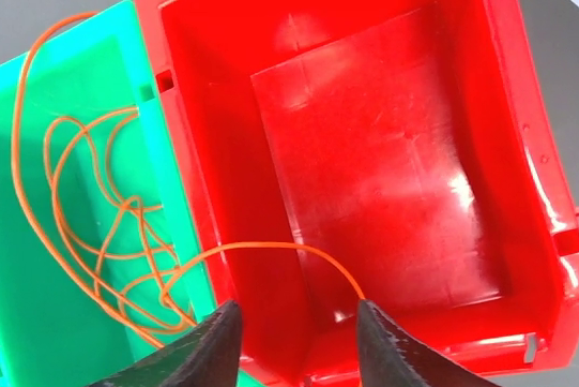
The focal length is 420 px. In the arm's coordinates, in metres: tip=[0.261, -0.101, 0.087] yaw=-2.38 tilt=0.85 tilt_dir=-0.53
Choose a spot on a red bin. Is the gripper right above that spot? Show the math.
Red bin: at (368, 128)
Spot straight below the gripper: (344, 282)
Gap right in the image ≈ 0.012 m
Gap up in the image ≈ 0.078 m
Image right, in the arm's axes = (cos(yaw), sin(yaw)) = (cos(-2.38), sin(-2.38)) = (-0.724, -0.690)
Image up, in the arm's axes = (-sin(yaw), cos(yaw)) = (0.690, -0.724)
Move = gap right * image right + gap up * image up = 0.012 * (-0.724, -0.690) + 0.078 * (0.690, -0.724) = (0.045, -0.065) m
Target = tip + move = (0.261, -0.101) + (0.045, -0.065) = (0.306, -0.166) m
Length of the move = sqrt(0.045^2 + (-0.065)^2) = 0.079 m
Lined up (within 0.02 m)? 0.079 >= 0.02, so no
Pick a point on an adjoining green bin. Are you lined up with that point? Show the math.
Adjoining green bin: at (49, 340)
Spot straight below the gripper: (344, 282)
Gap right in the image ≈ -0.150 m
Gap up in the image ≈ -0.033 m
Image right, in the arm's axes = (cos(yaw), sin(yaw)) = (cos(-2.38), sin(-2.38)) = (-0.724, -0.690)
Image up, in the arm's axes = (-sin(yaw), cos(yaw)) = (0.690, -0.724)
Move = gap right * image right + gap up * image up = -0.150 * (-0.724, -0.690) + (-0.033) * (0.690, -0.724) = (0.086, 0.127) m
Target = tip + move = (0.261, -0.101) + (0.086, 0.127) = (0.347, 0.026) m
Length of the move = sqrt(0.086^2 + 0.127^2) = 0.153 m
Lined up (within 0.02 m)? 0.153 >= 0.02, so no
